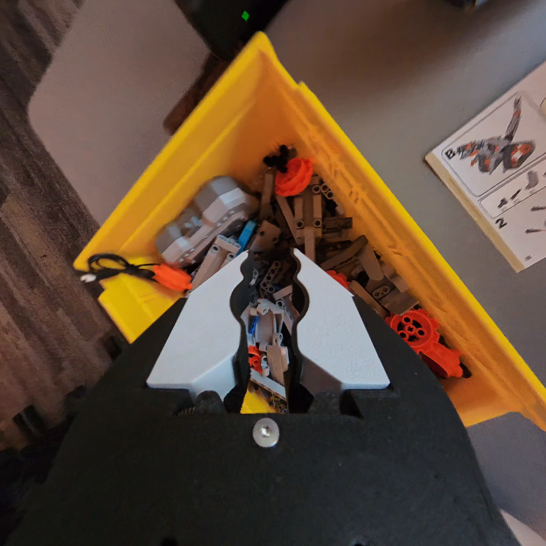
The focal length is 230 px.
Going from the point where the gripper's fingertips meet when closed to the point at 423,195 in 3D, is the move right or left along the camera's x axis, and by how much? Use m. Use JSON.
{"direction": "right", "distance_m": 0.134}

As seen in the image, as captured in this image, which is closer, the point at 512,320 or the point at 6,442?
the point at 512,320

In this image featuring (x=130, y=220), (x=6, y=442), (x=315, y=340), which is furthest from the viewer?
(x=6, y=442)

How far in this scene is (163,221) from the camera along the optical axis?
204 mm

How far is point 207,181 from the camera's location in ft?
0.634

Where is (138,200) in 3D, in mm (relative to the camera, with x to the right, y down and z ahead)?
(-99, -53, 169)

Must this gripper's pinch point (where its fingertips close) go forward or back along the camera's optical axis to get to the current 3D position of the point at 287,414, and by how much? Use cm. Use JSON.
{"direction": "back", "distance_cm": 10.0}

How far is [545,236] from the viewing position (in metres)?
0.184

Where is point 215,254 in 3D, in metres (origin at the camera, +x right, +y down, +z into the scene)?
(-0.053, -0.017, 0.212)

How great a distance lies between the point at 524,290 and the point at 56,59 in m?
0.553

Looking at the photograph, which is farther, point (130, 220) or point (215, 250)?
point (215, 250)

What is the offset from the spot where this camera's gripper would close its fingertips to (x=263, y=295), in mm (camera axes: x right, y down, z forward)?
(-10, 38, 85)

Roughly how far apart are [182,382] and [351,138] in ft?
0.762

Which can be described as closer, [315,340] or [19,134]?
[315,340]

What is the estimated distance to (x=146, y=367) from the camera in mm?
68

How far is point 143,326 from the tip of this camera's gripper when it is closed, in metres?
0.135

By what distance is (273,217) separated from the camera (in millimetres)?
224

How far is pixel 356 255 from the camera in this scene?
214 mm

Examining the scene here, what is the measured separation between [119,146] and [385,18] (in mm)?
296

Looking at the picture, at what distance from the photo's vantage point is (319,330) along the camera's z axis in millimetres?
79

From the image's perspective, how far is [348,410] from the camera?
0.062m

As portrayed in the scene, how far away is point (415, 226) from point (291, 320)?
137 mm

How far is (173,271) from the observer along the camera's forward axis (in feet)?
0.698

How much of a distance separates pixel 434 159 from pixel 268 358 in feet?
0.754

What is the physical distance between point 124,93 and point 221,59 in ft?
0.413

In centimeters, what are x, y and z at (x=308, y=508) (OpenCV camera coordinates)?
(0.6, 4.1, 4.0)

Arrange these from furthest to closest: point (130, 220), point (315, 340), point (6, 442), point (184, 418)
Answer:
1. point (6, 442)
2. point (130, 220)
3. point (315, 340)
4. point (184, 418)
